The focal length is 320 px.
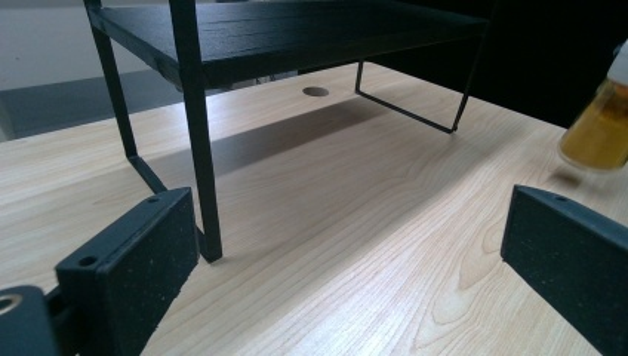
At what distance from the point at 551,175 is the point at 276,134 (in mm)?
442

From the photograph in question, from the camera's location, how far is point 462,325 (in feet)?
0.912

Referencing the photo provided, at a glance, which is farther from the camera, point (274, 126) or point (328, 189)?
point (274, 126)

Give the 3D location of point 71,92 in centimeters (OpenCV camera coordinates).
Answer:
(-112.4, -39.7, 148.5)

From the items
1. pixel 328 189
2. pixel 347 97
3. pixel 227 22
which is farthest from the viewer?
pixel 347 97

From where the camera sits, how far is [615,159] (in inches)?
16.78

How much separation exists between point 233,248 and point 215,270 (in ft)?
0.103

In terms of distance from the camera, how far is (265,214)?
376 millimetres

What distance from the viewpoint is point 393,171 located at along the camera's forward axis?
0.473 m

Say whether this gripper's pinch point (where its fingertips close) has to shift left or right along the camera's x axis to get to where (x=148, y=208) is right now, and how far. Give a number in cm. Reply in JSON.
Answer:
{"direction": "left", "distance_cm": 5.0}

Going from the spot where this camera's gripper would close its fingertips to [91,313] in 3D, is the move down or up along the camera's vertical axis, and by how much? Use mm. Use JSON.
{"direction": "down", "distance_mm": 17}

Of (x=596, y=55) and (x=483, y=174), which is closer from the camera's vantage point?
(x=483, y=174)

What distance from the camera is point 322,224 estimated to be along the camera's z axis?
1.212 ft

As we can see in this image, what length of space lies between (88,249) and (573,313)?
0.355 ft

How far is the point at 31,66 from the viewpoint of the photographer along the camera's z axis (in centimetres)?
118.4

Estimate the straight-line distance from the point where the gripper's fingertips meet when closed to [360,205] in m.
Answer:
0.296

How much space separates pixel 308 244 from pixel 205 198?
12.7 cm

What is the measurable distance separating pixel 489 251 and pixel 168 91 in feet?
5.823

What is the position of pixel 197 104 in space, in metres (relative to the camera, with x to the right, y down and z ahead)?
(-0.079, -0.050, 0.221)

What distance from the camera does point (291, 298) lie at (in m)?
0.288

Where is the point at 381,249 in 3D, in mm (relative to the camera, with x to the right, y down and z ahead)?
(74, 77, 344)

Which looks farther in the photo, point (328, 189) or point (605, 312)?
point (328, 189)

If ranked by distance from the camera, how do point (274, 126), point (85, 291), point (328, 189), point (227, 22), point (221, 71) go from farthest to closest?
point (274, 126), point (328, 189), point (227, 22), point (221, 71), point (85, 291)

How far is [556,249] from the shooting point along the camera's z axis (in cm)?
8.0

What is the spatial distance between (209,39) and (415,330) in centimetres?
30.1

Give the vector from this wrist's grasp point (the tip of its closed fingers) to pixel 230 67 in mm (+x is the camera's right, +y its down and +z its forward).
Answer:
(-71, -87, 122)

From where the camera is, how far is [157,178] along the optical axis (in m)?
0.407
